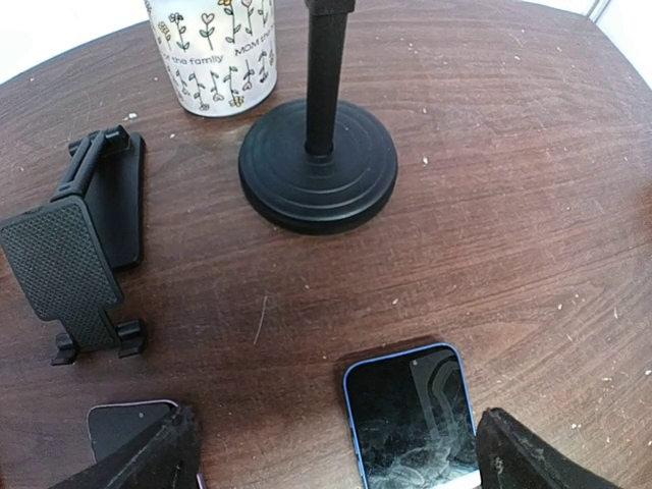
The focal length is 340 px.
does the gripper need to shift right to line up with the black folding stand @ (x=64, y=247)
A) Yes B) No
B
Per the end effector's camera, does it need to go up or down to point at the black folding stand @ (x=64, y=247)?
A) up B) down
A
How far do the arm's fingertips sit from the phone @ (x=411, y=415)?
A) 4.0 in B) 2.4 in
A
If the end effector travels 4 in straight along where it's pointed, does it stop short of the black folding stand @ (x=64, y=247)?
A) No B) Yes
A
